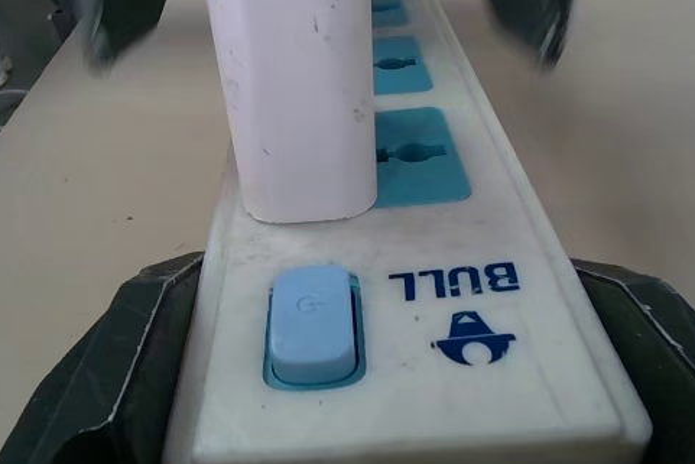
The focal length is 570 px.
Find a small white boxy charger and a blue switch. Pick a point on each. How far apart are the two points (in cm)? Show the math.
Small white boxy charger: at (289, 45), depth ≈ 7.5 cm
Blue switch: at (309, 327), depth ≈ 7.1 cm
Difference across the image ≈ 3.6 cm
Depth difference = 7.5 - 7.1 = 0.4 cm
Total distance = √(difference across the image² + depth difference²) = √(3.6² + 0.4²) = 3.6 cm
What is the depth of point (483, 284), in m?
0.08
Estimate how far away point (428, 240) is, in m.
0.09
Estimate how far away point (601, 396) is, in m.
0.07
